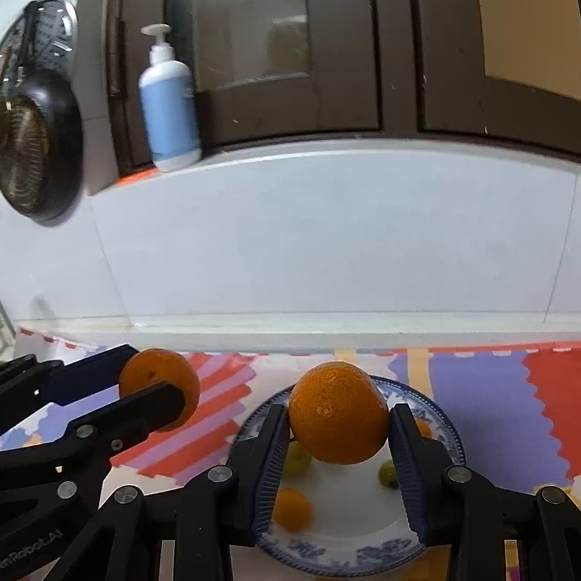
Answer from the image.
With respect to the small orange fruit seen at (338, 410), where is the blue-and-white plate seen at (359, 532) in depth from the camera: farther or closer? Farther.
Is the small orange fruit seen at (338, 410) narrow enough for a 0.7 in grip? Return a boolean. False
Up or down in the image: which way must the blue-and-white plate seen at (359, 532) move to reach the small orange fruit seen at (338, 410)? Up.
